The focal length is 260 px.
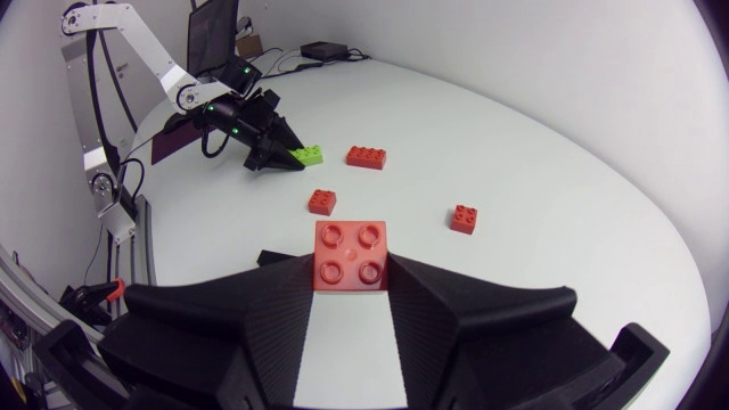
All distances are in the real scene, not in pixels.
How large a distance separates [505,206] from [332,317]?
0.968 feet

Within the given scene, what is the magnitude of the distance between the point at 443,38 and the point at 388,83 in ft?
0.765

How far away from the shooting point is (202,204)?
41.3cm

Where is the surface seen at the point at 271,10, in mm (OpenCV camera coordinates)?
(-592, -1294, 1449)

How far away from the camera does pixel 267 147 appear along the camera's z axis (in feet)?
1.281

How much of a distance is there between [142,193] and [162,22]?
2291 millimetres

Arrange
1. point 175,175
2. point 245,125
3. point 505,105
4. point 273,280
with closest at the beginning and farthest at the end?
point 273,280 < point 245,125 < point 175,175 < point 505,105

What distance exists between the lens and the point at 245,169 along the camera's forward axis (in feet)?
1.564

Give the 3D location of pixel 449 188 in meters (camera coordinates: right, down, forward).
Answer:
(0.149, -0.006, 0.391)

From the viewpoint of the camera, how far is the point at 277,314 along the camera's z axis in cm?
6.1

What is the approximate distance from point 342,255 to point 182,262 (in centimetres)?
34.5

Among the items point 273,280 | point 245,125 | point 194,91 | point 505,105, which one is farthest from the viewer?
point 505,105

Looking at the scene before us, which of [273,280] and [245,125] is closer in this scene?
[273,280]

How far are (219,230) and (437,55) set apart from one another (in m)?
0.773

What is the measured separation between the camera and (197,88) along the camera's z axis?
32.2 cm

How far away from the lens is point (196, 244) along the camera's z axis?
34.6cm

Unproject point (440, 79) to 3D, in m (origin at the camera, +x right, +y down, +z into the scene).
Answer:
(0.280, -0.371, 0.762)

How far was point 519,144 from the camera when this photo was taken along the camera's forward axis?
1.532ft

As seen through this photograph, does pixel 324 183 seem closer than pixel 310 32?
Yes

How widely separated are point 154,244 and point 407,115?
0.588m

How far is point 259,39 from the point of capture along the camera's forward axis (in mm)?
1877

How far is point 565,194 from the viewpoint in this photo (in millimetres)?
353

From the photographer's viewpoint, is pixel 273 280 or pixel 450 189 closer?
pixel 273 280
